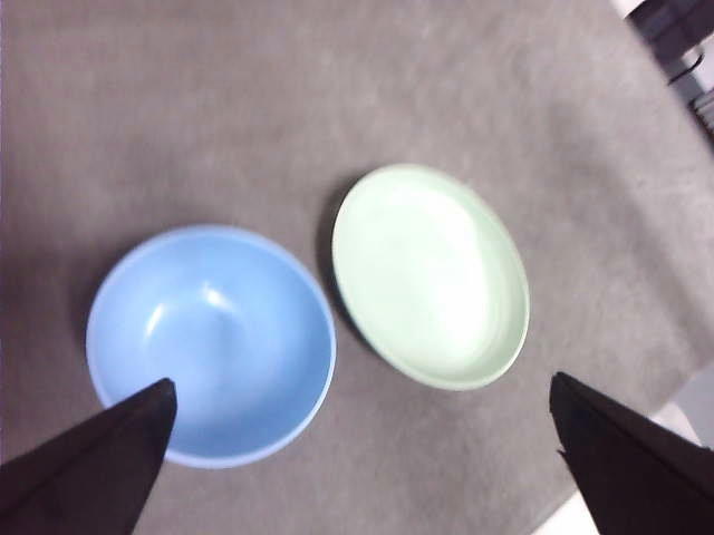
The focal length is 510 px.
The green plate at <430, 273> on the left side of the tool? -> no
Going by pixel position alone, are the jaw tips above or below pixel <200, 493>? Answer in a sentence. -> The jaw tips appear above pixel <200, 493> in the photo.
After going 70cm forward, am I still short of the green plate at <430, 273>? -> no
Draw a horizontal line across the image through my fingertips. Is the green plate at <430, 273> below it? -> No.
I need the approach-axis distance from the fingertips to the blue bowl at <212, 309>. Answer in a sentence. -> In the pointing direction, the distance still to close between the jaws and the blue bowl at <212, 309> is 20cm.
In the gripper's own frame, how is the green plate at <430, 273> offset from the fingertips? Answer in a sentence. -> In the tool frame, the offset from the fingertips to the green plate at <430, 273> is 6cm to the right, 9cm down and 31cm forward.
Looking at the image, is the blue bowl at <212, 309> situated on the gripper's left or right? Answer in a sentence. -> Relative to my fingers, the blue bowl at <212, 309> is on my left.
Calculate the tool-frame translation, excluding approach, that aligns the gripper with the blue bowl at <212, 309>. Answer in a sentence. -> To center the blue bowl at <212, 309> on the tool axis, the gripper moves 10cm to the left and 7cm down.
